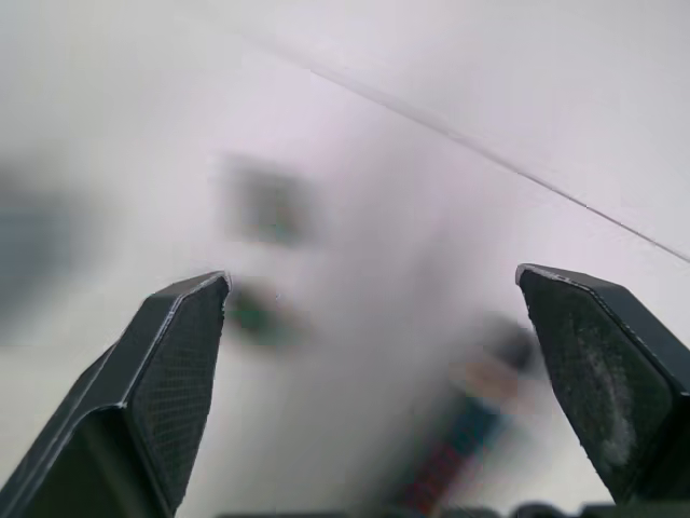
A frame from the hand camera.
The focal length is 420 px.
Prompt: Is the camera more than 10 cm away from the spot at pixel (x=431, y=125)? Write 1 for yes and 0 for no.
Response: 1

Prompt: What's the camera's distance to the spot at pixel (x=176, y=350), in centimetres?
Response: 7.2 cm.

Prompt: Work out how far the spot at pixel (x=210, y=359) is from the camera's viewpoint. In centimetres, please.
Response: 9.2 cm.

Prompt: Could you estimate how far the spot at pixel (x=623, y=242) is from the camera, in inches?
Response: 9.2 in.

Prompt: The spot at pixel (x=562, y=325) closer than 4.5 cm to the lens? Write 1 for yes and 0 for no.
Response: 0

